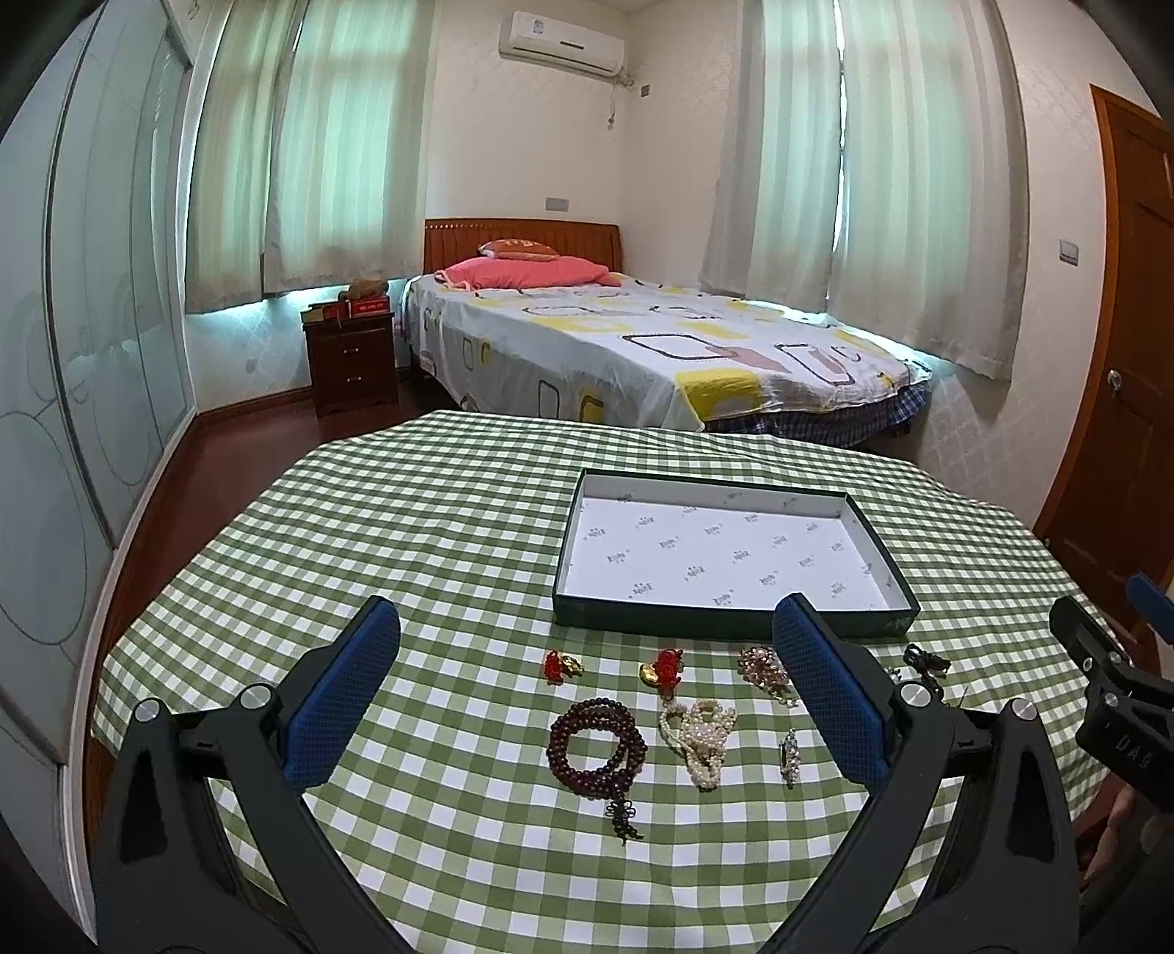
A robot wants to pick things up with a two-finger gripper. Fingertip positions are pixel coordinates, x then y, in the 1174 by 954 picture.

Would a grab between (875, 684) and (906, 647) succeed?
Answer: No

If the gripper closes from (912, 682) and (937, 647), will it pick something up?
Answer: Yes

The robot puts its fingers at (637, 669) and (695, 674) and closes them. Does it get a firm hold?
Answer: Yes

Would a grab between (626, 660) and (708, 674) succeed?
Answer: Yes

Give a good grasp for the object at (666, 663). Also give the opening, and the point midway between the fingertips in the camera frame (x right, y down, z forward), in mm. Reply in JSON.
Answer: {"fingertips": [[639, 666], [694, 674]], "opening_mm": 41, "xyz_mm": [58, 145, 308]}

